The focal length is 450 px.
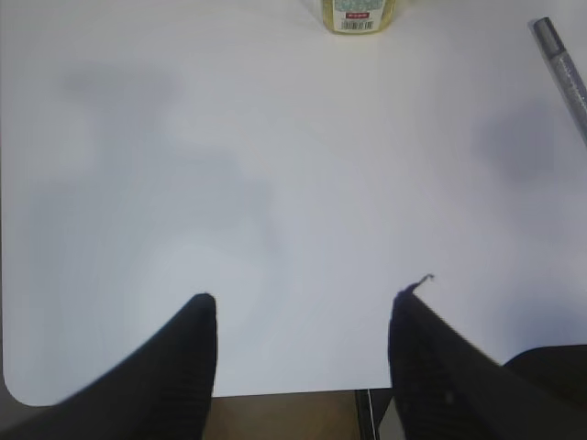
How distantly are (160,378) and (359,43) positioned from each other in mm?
365

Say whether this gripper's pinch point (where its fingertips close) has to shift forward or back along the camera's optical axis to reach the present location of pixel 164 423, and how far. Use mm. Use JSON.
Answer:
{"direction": "back", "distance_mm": 41}

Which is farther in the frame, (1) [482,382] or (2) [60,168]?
(2) [60,168]

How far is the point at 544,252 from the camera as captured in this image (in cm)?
36.3

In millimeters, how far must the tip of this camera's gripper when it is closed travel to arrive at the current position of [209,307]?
26

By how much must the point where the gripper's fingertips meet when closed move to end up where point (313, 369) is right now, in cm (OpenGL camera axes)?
(1.3, -10.2, -24.7)

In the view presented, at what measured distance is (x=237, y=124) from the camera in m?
0.39

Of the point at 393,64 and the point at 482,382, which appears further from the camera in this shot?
the point at 393,64

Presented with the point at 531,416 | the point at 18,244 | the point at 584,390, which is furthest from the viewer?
the point at 18,244

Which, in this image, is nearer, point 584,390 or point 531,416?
point 531,416

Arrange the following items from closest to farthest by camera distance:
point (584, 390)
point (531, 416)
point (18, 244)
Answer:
point (531, 416) → point (584, 390) → point (18, 244)

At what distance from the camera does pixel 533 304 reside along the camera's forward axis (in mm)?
360

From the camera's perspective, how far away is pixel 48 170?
40.3 cm

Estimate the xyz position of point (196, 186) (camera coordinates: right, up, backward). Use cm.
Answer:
(-8.4, 1.6, -39.1)

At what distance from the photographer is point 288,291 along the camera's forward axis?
1.231 ft

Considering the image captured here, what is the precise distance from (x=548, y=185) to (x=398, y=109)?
135 millimetres

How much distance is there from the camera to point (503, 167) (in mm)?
372

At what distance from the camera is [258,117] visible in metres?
0.39

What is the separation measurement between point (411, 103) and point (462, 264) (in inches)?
5.53

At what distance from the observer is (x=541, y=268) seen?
0.36 meters

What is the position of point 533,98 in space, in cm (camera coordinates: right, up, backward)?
(19.7, 8.8, -37.6)

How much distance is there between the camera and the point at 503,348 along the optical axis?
0.36 meters

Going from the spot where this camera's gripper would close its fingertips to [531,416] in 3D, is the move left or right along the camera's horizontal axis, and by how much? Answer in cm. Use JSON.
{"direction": "right", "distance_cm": 3.2}

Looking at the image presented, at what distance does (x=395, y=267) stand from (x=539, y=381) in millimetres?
138

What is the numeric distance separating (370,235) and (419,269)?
0.05 metres

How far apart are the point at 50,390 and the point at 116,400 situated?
37.9cm

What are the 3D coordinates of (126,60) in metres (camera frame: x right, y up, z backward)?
(-0.151, 0.130, -0.408)
